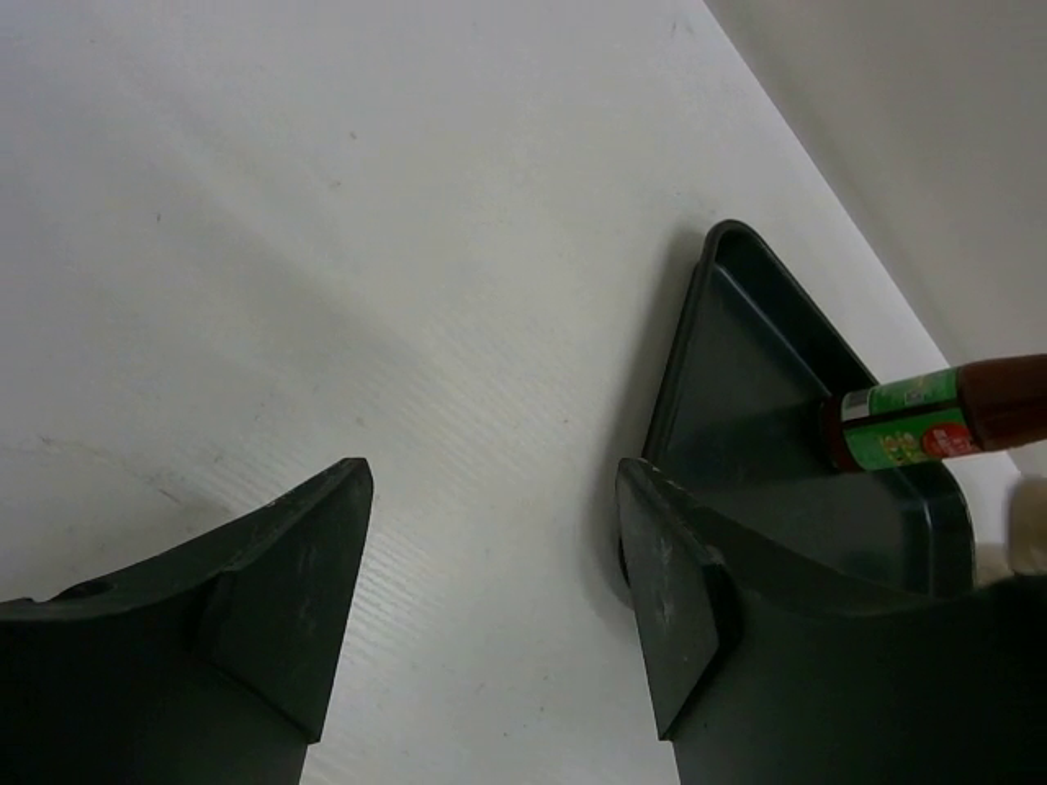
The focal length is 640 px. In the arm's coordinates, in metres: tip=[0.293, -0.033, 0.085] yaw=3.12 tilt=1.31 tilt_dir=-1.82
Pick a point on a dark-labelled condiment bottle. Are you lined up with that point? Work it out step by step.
Dark-labelled condiment bottle: at (979, 408)
Where the gripper would land if lowered straight down: (347, 514)
Gap right in the image ≈ 0.312 m
Gap up in the image ≈ 0.079 m
Image right, in the arm's axes = (cos(yaw), sin(yaw)) = (cos(3.12), sin(3.12)) = (-1.000, 0.022)
Image up, in the arm's axes = (-sin(yaw), cos(yaw)) = (-0.022, -1.000)
Move = gap right * image right + gap up * image up = 0.312 * (-1.000, 0.022) + 0.079 * (-0.022, -1.000) = (-0.314, -0.072) m
New position = tip + move = (0.293, -0.033) + (-0.314, -0.072) = (-0.021, -0.105) m
Length of the move = sqrt((-0.314)^2 + (-0.072)^2) = 0.322 m
Lined up (within 0.02 m)? 0.322 >= 0.02, so no
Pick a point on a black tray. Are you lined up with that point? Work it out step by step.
Black tray: at (758, 355)
Where the gripper would land if lowered straight down: (347, 514)
Gap right in the image ≈ 0.252 m
Gap up in the image ≈ 0.123 m
Image right, in the arm's axes = (cos(yaw), sin(yaw)) = (cos(3.12), sin(3.12)) = (-1.000, 0.022)
Image up, in the arm's axes = (-sin(yaw), cos(yaw)) = (-0.022, -1.000)
Move = gap right * image right + gap up * image up = 0.252 * (-1.000, 0.022) + 0.123 * (-0.022, -1.000) = (-0.255, -0.117) m
New position = tip + move = (0.293, -0.033) + (-0.255, -0.117) = (0.038, -0.150) m
Length of the move = sqrt((-0.255)^2 + (-0.117)^2) = 0.281 m
Lined up (within 0.02 m)? 0.281 >= 0.02, so no
